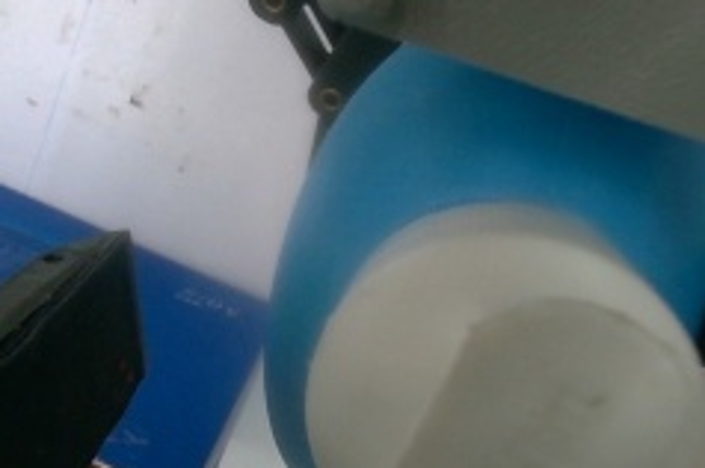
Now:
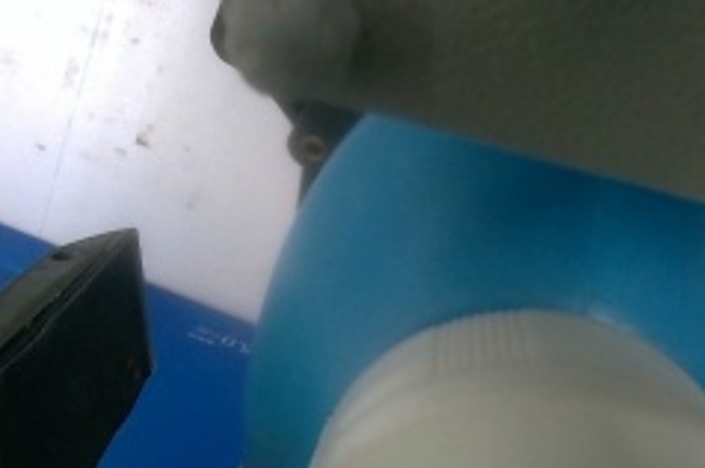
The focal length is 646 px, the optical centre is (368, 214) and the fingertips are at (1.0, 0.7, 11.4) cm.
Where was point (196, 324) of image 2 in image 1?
[183, 286]
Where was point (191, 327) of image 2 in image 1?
[177, 289]
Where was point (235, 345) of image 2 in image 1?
[221, 307]
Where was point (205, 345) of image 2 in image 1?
[191, 306]
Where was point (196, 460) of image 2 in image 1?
[187, 411]
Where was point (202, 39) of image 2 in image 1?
[202, 2]
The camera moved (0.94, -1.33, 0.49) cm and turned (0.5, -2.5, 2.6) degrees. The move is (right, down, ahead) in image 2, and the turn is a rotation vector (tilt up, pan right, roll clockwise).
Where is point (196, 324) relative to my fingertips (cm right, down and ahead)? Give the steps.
In image 1: (183, 286)
Lens distortion: small
With the camera's turn undone = (183, 286) rotated by (-0.5, 2.5, -2.6) degrees = (216, 298)
Shift in y = 298 − 324 = -26 px
Pixels from centre = 298 − 214 = 84 px
Depth = (focal length × move down − pixels from centre × move ahead) / shift = (646 × (-1.33) − 84 × 0.49) / (-26) = (-859.18 − 41.16) / (-26) = -900.34 / (-26) = 34.6 cm
Right of the camera = (x − centre x) × depth / focal length = (196 − 368) × 34.6 / 646 = -9.2 cm
Down from the camera = (y − centre y) × depth / focal length = (324 − 214) × 34.6 / 646 = 5.9 cm
Offset = (right, down, depth) − fingertips = (-9.2, 5.9, 34.6) − (1.0, 0.7, 11.4) = (-10.2, 5.2, 23.2) cm
Between the fingers? no
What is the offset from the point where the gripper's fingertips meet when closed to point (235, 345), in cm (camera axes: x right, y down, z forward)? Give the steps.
In image 1: (221, 307)
Lens distortion: small
With the camera's turn undone = (221, 307) rotated by (-0.5, 2.5, -2.6) degrees = (255, 318)
Shift in y = 318 − 345 = -27 px
Pixels from centre = 318 − 214 = 104 px
Depth = (focal length × move down − pixels from centre × move ahead) / shift = (646 × (-1.33) − 104 × 0.49) / (-27) = (-859.18 − 50.96) / (-27) = -910.14 / (-27) = 33.7 cm
Right of the camera = (x − centre x) × depth / focal length = (235 − 368) × 33.7 / 646 = -6.9 cm
Down from the camera = (y − centre y) × depth / focal length = (345 − 214) × 33.7 / 646 = 6.8 cm
Offset = (right, down, depth) − fingertips = (-6.9, 6.8, 33.7) − (1.0, 0.7, 11.4) = (-7.9, 6.1, 22.3) cm
Between the fingers? no
